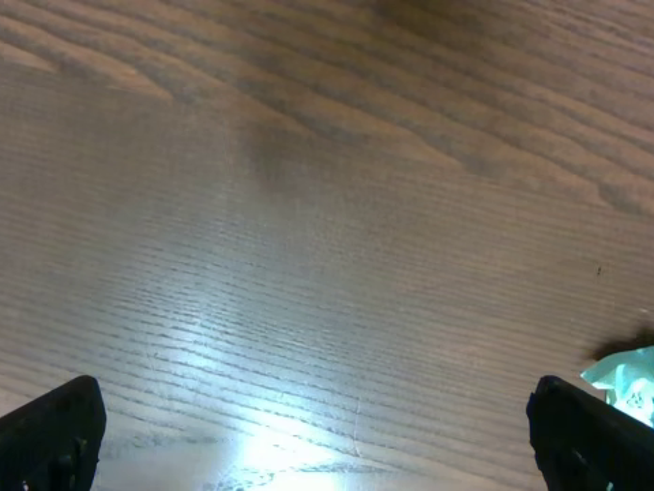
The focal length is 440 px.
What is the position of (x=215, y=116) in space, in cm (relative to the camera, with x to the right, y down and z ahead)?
(-5.9, -6.8, 23.3)

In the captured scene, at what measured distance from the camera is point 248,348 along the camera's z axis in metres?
0.250

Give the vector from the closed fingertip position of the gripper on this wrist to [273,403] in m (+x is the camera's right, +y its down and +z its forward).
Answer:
(-0.027, 0.057, 0.160)

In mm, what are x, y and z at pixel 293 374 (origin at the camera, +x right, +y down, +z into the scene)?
(-19, 74, 254)

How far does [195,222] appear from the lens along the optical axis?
0.239 metres

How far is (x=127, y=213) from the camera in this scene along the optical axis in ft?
0.773

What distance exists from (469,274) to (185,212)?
162 mm

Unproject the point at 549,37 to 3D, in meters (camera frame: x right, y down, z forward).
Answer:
(0.120, -0.112, 0.240)

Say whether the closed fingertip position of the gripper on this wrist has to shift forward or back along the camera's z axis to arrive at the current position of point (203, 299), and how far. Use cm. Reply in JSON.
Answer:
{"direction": "forward", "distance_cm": 14.9}

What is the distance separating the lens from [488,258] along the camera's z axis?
0.253 m

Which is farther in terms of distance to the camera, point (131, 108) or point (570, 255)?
point (570, 255)

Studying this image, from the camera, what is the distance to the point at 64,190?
0.231 meters

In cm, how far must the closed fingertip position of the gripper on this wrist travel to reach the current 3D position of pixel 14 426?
5.3

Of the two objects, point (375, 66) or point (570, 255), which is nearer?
point (375, 66)

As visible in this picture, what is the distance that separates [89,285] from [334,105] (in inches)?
6.54

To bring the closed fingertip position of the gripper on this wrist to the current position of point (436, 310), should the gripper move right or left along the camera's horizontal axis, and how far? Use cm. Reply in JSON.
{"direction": "right", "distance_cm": 6.7}

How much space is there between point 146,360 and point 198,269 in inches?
2.40

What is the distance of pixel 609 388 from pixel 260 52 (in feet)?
0.873

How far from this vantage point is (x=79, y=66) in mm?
224

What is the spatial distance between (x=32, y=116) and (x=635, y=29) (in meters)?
0.326

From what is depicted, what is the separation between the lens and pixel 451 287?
0.254m

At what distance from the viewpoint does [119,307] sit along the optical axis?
0.242 metres

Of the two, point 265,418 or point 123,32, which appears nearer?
point 123,32

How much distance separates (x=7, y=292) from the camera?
23.6 cm

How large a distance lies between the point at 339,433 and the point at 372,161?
0.158 m
